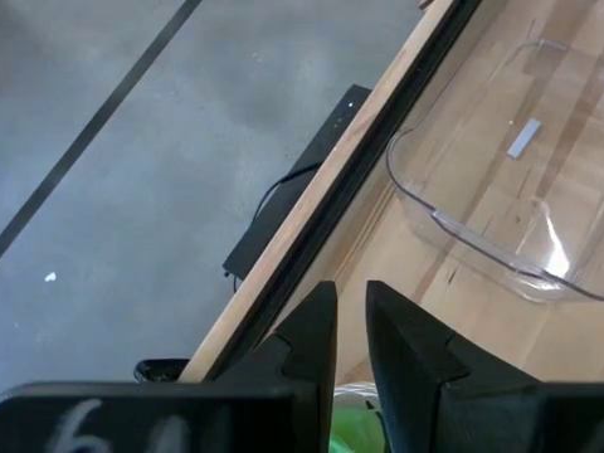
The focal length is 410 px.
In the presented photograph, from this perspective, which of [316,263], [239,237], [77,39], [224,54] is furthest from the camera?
[77,39]

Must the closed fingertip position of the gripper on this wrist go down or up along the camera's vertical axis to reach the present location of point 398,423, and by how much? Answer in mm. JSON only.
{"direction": "down", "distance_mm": 18}

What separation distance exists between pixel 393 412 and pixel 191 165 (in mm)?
1471

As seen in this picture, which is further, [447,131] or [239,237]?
[239,237]

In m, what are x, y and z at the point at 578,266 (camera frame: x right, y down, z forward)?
(0.219, 0.031, 0.313)

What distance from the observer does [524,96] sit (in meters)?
0.37

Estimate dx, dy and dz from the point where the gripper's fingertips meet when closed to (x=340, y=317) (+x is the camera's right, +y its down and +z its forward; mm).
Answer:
(18, 57, 236)

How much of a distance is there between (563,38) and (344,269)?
304 millimetres

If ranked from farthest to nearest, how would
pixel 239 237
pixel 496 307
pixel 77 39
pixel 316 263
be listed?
pixel 77 39
pixel 239 237
pixel 316 263
pixel 496 307

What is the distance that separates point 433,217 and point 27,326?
1566 mm

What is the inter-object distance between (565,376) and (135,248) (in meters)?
1.37

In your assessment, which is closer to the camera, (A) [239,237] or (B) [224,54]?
(A) [239,237]

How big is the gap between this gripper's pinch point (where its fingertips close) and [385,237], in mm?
255

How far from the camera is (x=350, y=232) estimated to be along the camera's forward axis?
0.37 metres

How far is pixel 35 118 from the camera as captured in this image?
5.692ft

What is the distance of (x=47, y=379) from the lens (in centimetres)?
136.3

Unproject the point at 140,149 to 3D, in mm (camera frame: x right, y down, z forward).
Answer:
(-604, -290, 1549)

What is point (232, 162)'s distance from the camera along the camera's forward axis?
1.43 m

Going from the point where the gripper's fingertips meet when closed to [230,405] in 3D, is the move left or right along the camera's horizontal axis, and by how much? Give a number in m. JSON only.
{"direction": "left", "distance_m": 0.020}

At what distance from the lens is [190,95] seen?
1.57 meters

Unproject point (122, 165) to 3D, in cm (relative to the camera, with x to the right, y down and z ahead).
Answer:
(-66.8, -22.8, 154.6)

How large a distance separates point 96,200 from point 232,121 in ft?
1.91

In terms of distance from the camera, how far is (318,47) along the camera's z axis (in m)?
1.50

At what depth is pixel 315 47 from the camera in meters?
1.50

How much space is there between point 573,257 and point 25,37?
2364 mm

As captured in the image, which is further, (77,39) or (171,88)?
(77,39)

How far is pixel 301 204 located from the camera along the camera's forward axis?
0.38m
